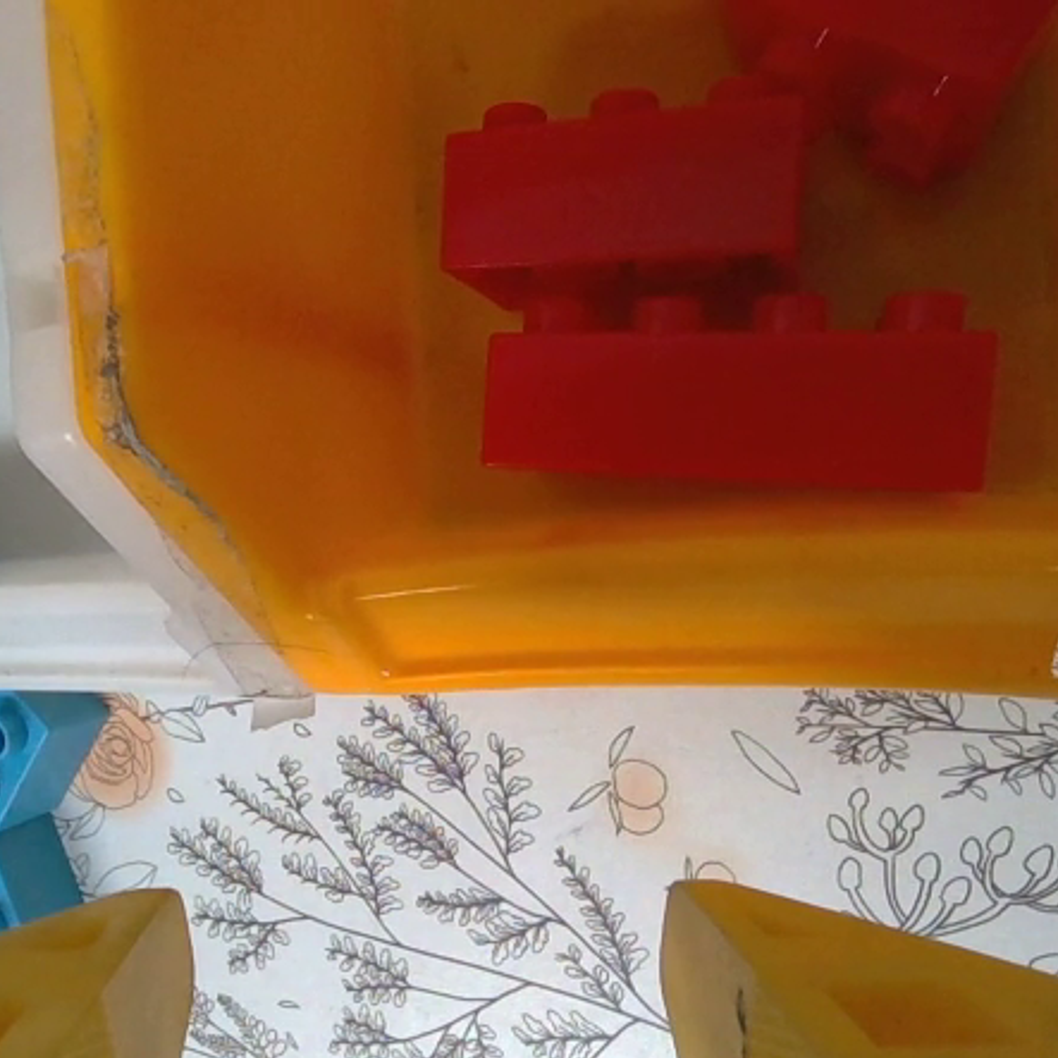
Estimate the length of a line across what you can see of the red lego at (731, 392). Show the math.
Physical size ≈ 6.3 cm
Endpoints: (488, 392), (992, 392)
Apparent size = 992 - 488 = 504 px
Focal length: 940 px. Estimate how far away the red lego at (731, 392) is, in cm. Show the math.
Distance from the camera = focal length * physical size / apparent size = 940 * 6.3 / 504 = 11.8 cm
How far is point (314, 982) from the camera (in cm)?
19.5
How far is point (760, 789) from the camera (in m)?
0.15
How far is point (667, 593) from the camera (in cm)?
11.6
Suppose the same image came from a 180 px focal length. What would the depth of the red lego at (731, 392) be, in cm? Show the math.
Distance from the camera = focal length * physical size / apparent size = 180 * 6.3 / 504 = 2.2 cm
